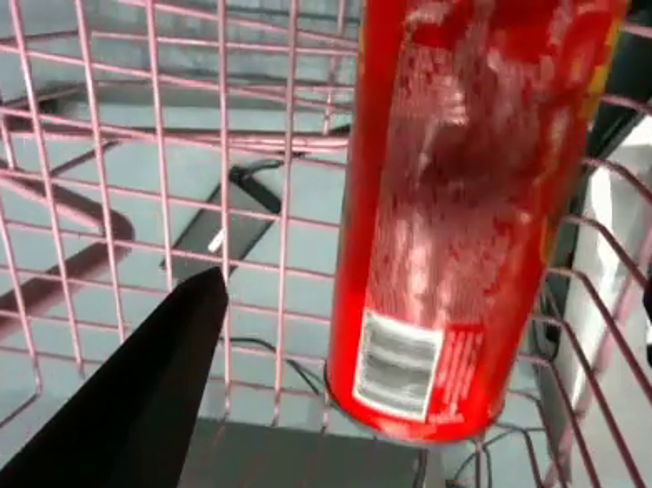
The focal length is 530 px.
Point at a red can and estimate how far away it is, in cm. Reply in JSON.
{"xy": [447, 217], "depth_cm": 13.1}
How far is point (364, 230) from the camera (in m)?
0.143
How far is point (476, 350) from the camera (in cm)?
15.0
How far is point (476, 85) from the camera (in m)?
0.116
